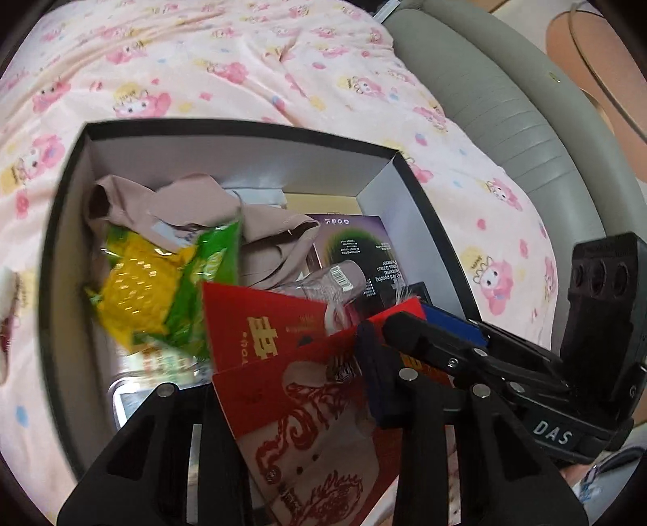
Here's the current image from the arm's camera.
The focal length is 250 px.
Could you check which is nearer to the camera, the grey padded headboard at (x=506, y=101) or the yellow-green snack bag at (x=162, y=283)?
The yellow-green snack bag.

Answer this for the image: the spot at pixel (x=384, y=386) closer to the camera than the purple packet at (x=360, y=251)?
Yes.

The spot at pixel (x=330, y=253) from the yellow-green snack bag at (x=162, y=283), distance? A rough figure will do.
Approx. 14 cm.

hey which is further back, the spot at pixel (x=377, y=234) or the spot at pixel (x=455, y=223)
The spot at pixel (x=455, y=223).

